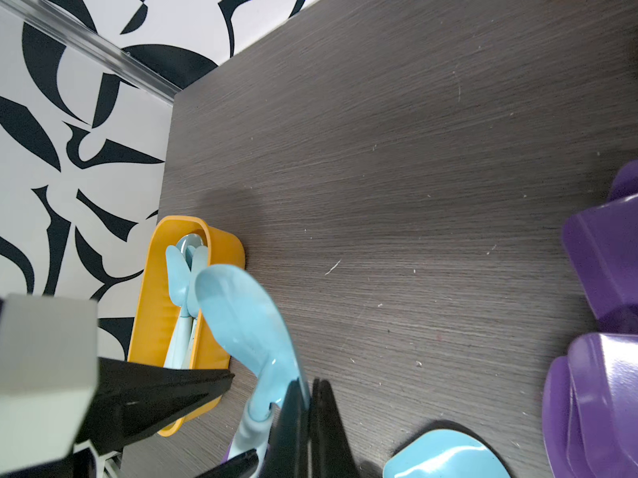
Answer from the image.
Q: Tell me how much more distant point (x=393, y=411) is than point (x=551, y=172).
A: 0.034 m.
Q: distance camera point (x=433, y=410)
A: 0.209 m.
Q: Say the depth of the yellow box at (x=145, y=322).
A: 0.391 m.
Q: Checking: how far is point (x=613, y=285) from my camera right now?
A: 0.152 m.
